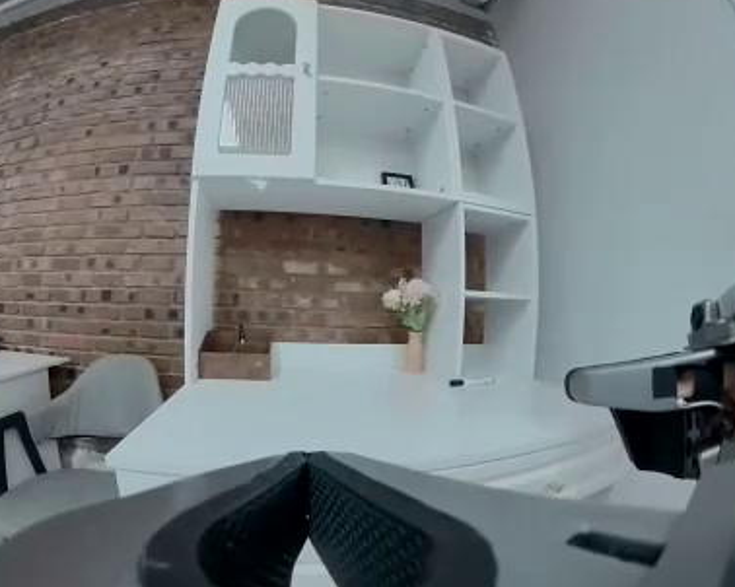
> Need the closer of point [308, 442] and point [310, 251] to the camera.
point [308, 442]
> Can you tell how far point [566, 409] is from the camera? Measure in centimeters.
around 60.6 centimetres
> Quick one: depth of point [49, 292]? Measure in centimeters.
around 68.6 centimetres
